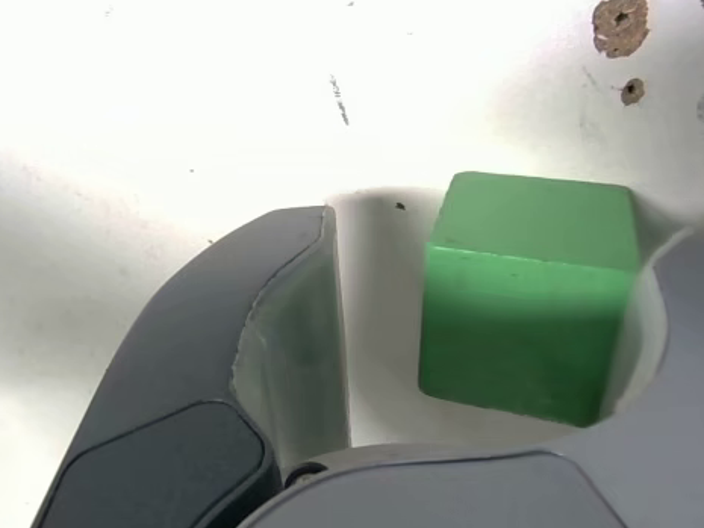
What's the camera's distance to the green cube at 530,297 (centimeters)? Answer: 10.9cm.
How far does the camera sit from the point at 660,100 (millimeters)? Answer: 128mm.
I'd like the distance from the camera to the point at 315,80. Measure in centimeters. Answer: 14.9cm.
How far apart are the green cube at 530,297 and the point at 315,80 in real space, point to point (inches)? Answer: 3.1in.
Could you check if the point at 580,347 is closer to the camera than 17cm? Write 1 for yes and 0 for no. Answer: 1
